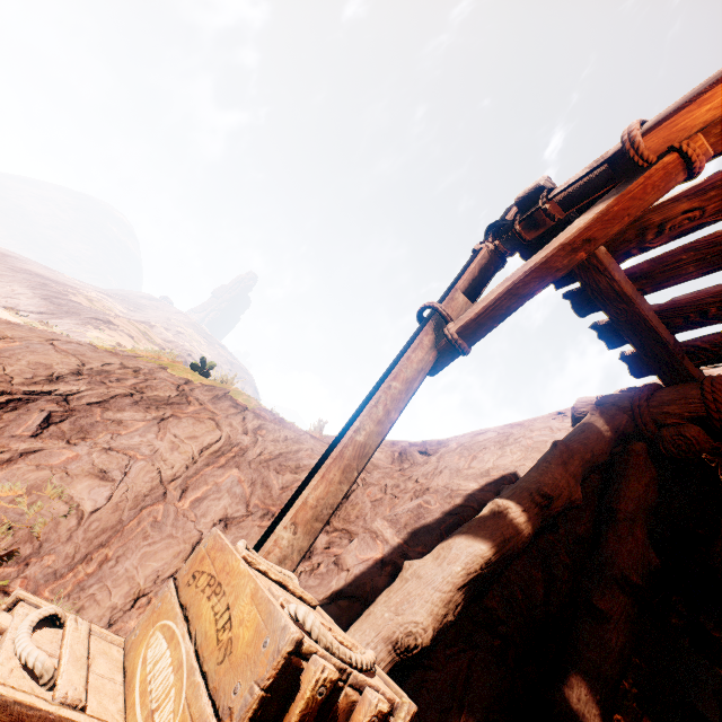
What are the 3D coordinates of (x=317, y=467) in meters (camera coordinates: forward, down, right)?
(2.47, 0.73, -0.30)

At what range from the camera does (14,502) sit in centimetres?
263

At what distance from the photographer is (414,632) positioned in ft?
6.87

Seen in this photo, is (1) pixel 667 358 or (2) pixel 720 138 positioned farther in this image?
(1) pixel 667 358

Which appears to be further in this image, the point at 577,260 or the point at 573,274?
the point at 573,274

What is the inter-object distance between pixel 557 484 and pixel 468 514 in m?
0.77

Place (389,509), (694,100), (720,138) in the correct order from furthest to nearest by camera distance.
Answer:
(389,509) → (720,138) → (694,100)

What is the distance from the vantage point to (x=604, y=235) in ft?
7.73

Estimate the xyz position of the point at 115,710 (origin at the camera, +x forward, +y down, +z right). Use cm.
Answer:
(139, 134, -94)

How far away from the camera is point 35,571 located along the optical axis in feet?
7.93

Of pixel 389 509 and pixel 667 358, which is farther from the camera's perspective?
pixel 389 509

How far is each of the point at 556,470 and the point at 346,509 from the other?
98.0 inches

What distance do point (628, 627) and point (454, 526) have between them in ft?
4.82

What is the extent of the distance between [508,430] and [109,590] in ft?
19.3

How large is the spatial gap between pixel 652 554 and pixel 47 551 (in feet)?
15.5

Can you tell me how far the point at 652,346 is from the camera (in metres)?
3.34

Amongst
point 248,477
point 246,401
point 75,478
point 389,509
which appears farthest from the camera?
point 246,401

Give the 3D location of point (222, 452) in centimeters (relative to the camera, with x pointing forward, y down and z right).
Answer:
(420, 107, -161)

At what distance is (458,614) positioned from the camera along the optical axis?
2.34 m

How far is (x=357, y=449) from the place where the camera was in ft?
8.16

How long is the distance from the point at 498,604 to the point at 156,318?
78.1 metres

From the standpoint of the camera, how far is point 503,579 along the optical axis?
2.85 meters

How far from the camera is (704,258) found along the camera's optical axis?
2732 mm
